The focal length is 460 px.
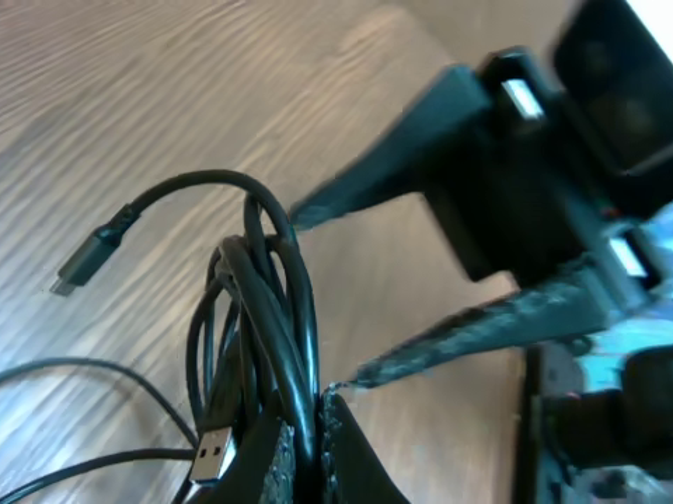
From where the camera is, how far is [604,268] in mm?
144

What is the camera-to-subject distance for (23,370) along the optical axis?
0.782 feet

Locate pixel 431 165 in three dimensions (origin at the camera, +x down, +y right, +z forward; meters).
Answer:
(-0.033, 0.036, 0.178)

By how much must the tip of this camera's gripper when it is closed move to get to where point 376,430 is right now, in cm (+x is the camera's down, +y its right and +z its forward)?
(10.5, 3.6, 25.9)

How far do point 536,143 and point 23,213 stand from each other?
11.33 inches

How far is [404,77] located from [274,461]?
644mm

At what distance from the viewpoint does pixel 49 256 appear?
272 millimetres

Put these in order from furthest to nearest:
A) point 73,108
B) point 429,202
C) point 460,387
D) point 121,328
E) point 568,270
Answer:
point 460,387 → point 73,108 → point 121,328 → point 429,202 → point 568,270

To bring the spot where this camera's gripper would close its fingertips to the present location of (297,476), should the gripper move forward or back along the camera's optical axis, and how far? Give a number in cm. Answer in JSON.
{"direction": "back", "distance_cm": 1.8}

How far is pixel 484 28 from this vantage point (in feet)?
2.40

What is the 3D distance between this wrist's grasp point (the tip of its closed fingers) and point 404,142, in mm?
97

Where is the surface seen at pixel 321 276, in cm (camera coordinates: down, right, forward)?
(2.1, -1.3, 39.2)

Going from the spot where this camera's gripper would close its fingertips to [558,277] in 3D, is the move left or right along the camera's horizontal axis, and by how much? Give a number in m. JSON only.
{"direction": "right", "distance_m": 0.075}

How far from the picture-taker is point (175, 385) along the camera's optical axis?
0.28 m

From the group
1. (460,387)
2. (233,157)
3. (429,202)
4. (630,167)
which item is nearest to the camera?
(630,167)

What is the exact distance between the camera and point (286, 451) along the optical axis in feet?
0.23

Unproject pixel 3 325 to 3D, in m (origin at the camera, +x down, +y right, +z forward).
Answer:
(0.041, -0.185, 0.242)

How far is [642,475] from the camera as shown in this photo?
357 mm

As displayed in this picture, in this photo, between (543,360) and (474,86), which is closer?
(474,86)

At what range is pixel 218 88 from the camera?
42.0cm

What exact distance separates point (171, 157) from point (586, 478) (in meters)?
0.45

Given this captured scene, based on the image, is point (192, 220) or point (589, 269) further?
point (192, 220)

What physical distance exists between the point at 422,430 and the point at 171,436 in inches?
8.16

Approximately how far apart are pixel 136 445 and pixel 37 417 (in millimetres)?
55

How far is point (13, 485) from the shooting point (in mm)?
216

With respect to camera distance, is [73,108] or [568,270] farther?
[73,108]

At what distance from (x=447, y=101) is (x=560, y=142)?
3.9 cm
